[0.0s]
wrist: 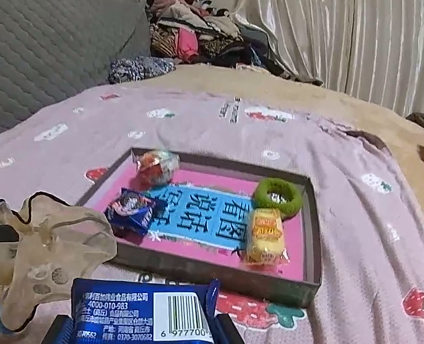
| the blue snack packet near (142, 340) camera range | 8.7 centimetres. |
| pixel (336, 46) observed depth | 229.1 centimetres. |
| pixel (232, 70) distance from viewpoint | 158.4 centimetres. |
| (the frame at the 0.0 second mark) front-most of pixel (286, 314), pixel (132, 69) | Pixel (286, 314). |
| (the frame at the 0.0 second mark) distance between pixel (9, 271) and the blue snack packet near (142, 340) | 7.9 centimetres. |
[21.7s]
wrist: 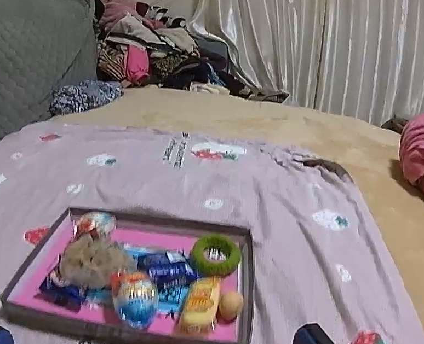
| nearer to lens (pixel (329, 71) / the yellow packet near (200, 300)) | The yellow packet near (200, 300). |
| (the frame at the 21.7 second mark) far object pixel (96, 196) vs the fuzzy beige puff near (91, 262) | Pixel (96, 196). |
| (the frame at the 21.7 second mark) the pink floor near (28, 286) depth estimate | 38.6 centimetres. |
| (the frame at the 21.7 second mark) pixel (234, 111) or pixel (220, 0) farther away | Pixel (220, 0). |
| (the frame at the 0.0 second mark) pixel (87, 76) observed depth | 110.2 centimetres. |
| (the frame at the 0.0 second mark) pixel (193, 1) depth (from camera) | 195.4 centimetres. |
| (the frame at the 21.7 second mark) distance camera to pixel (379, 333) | 36.7 centimetres. |
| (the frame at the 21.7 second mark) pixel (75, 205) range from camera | 58.0 centimetres. |
